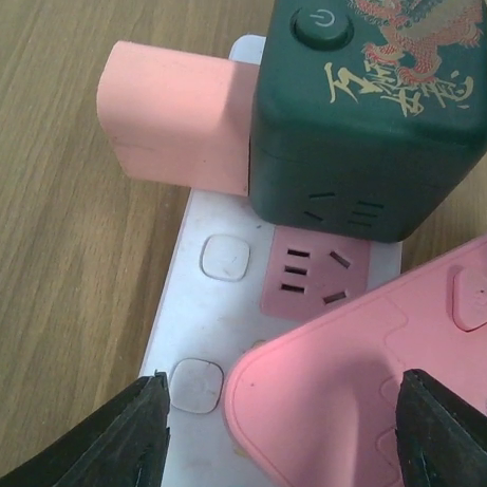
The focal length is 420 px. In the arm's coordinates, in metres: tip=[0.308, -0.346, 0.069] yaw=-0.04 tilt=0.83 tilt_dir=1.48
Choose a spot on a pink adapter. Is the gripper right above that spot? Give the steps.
Pink adapter: pixel (385, 396)
Spot straight below the gripper: (280, 401)
Gap right in the picture ≈ 0.025 m
Gap up in the picture ≈ 0.001 m
Picture right, in the arm's axes = (cos(yaw), sin(yaw)) = (cos(-0.04), sin(-0.04)) = (0.999, -0.040)
Picture up, in the arm's axes = (-sin(yaw), cos(yaw)) = (0.040, 0.999)
Move = gap right * picture right + gap up * picture up = 0.025 * (0.999, -0.040) + 0.001 * (0.040, 0.999) = (0.025, 0.000) m
New position = tip + move = (0.308, -0.346) + (0.025, 0.000) = (0.333, -0.346) m
Length of the move = sqrt(0.025^2 + 0.000^2) = 0.025 m
Lined up (within 0.02 m)? 0.025 >= 0.02, so no
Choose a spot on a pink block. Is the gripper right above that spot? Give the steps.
Pink block: pixel (173, 132)
Spot straight below the gripper: (280, 401)
Gap right in the picture ≈ -0.029 m
Gap up in the picture ≈ 0.069 m
Picture right, in the arm's axes = (cos(yaw), sin(yaw)) = (cos(-0.04), sin(-0.04)) = (0.999, -0.040)
Picture up, in the arm's axes = (-sin(yaw), cos(yaw)) = (0.040, 0.999)
Move = gap right * picture right + gap up * picture up = -0.029 * (0.999, -0.040) + 0.069 * (0.040, 0.999) = (-0.026, 0.070) m
New position = tip + move = (0.308, -0.346) + (-0.026, 0.070) = (0.282, -0.276) m
Length of the move = sqrt((-0.026)^2 + 0.070^2) = 0.075 m
Lined up (within 0.02 m)? 0.075 >= 0.02, so no
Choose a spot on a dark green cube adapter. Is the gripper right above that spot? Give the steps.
Dark green cube adapter: pixel (374, 111)
Spot straight below the gripper: (280, 401)
Gap right in the picture ≈ 0.021 m
Gap up in the picture ≈ 0.059 m
Picture right, in the arm's axes = (cos(yaw), sin(yaw)) = (cos(-0.04), sin(-0.04)) = (0.999, -0.040)
Picture up, in the arm's axes = (-sin(yaw), cos(yaw)) = (0.040, 0.999)
Move = gap right * picture right + gap up * picture up = 0.021 * (0.999, -0.040) + 0.059 * (0.040, 0.999) = (0.023, 0.058) m
New position = tip + move = (0.308, -0.346) + (0.023, 0.058) = (0.331, -0.288) m
Length of the move = sqrt(0.023^2 + 0.058^2) = 0.062 m
Lined up (within 0.02 m)? 0.062 >= 0.02, so no
